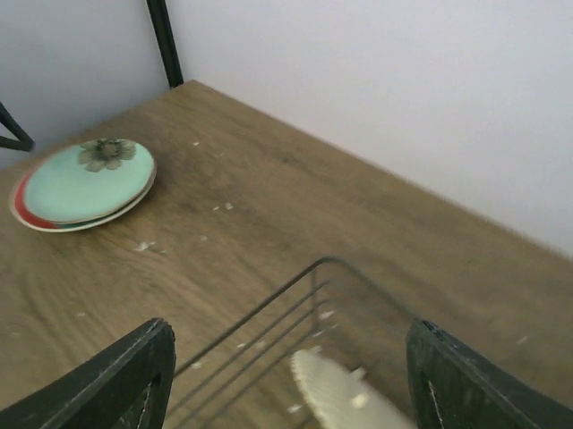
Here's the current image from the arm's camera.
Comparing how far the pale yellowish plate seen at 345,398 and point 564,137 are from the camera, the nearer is the pale yellowish plate seen at 345,398.
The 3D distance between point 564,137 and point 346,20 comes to 32.0 centimeters.
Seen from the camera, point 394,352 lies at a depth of 39.5 centimeters.
